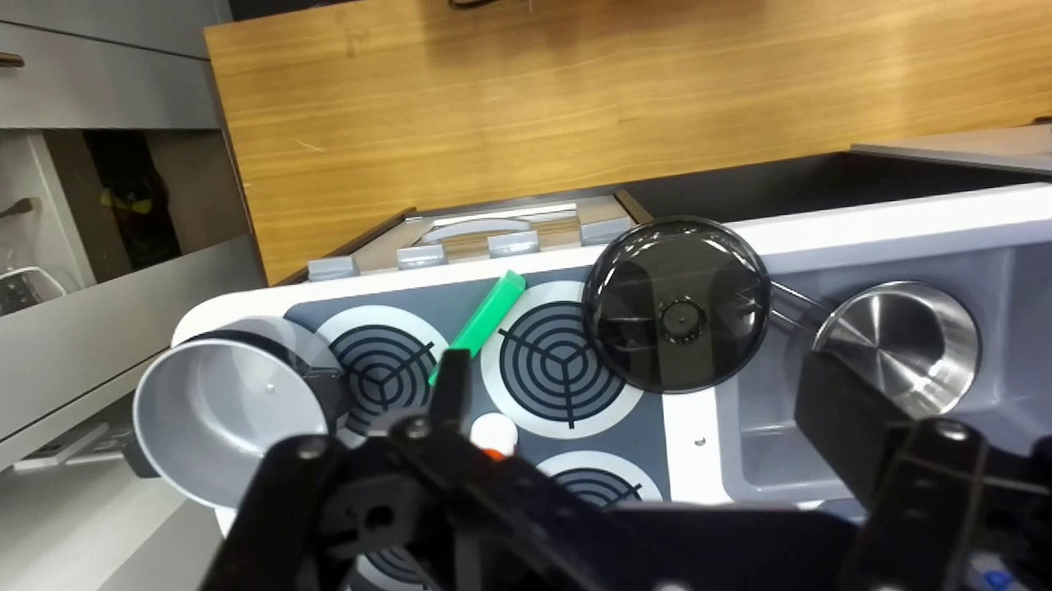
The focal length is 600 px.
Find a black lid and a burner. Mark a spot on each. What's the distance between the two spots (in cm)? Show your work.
Black lid: at (677, 286), depth: about 38.7 cm
Burner: at (560, 395), depth: about 43.0 cm
Difference in the image plane: about 10.6 cm
Depth difference = 43.0 - 38.7 = 4.3 cm
Distance = sqrt(difference in the image plane^2 + depth difference^2) = sqrt(10.6^2 + 4.3^2) = 11.4 cm
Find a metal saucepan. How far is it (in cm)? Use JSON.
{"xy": [242, 388], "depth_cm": 44.3}
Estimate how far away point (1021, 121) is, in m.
0.844
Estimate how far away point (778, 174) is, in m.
0.803
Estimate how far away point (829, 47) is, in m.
0.836
